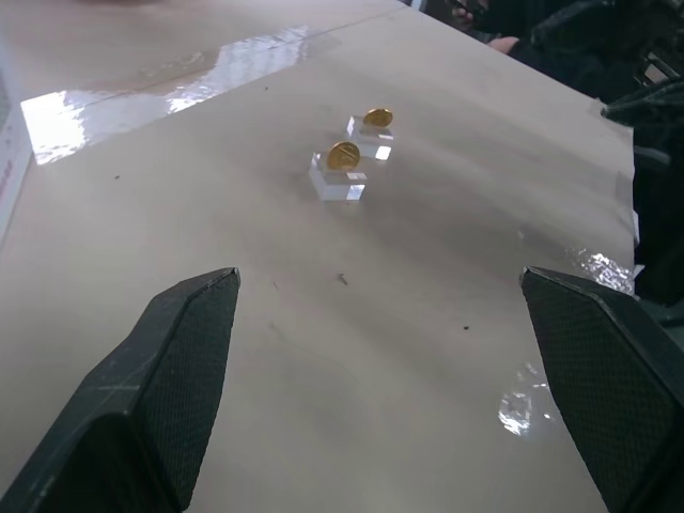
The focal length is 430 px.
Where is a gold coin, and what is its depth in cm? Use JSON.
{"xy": [345, 155], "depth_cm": 26.9}
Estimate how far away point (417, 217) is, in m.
0.28
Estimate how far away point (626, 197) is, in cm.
40.4
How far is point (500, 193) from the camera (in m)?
0.34
